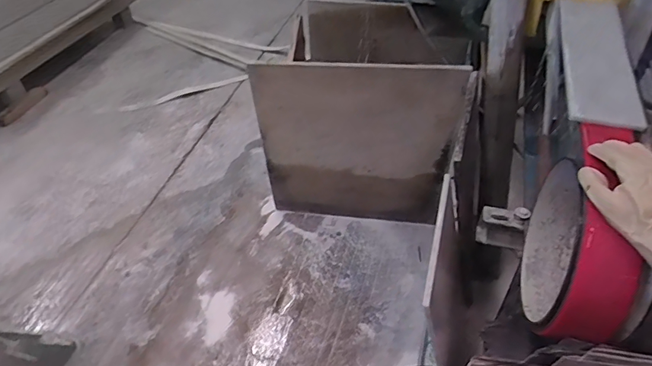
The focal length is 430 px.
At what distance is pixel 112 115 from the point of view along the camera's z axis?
1946mm

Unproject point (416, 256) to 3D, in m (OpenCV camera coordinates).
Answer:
(0.287, 0.235, 1.371)

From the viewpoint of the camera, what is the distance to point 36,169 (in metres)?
1.723

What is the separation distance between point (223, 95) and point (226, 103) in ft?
0.154

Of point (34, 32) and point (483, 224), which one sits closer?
point (483, 224)

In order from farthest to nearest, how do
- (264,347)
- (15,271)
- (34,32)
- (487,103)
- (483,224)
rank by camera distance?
(34,32), (15,271), (264,347), (487,103), (483,224)

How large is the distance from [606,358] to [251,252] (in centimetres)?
102.5

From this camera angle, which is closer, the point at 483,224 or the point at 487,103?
the point at 483,224

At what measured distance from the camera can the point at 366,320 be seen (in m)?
1.257

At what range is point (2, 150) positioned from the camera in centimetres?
180.3

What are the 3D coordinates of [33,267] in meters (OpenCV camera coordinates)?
(-0.949, 0.276, 1.399)

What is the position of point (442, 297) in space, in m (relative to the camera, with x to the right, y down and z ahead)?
(0.307, 0.302, 1.136)

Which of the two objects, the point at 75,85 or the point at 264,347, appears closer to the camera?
the point at 264,347

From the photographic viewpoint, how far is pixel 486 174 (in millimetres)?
1192

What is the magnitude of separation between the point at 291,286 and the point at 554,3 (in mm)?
1002

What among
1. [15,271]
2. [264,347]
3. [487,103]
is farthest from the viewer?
[15,271]

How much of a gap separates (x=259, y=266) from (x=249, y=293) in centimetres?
9.5

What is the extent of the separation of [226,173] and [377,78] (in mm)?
810

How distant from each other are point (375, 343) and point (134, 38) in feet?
6.626

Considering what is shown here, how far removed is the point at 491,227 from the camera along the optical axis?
94.6cm

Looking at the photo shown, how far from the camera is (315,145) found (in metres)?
1.272

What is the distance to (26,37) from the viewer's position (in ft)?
6.252

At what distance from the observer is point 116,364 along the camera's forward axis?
118.0 centimetres
